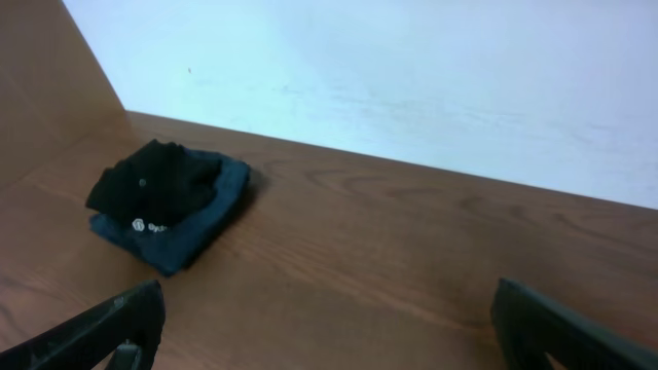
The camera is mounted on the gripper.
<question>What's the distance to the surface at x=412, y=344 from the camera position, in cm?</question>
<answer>47.4 centimetres.</answer>
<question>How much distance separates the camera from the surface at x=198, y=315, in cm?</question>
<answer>53.8 centimetres.</answer>
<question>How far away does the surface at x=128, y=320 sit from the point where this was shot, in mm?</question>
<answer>79 millimetres.</answer>
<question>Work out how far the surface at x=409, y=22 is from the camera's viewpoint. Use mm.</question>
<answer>558 millimetres.</answer>
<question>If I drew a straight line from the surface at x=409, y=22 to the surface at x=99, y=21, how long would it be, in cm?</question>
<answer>79.6 centimetres.</answer>
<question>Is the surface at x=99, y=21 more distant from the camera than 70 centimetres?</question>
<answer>Yes.</answer>
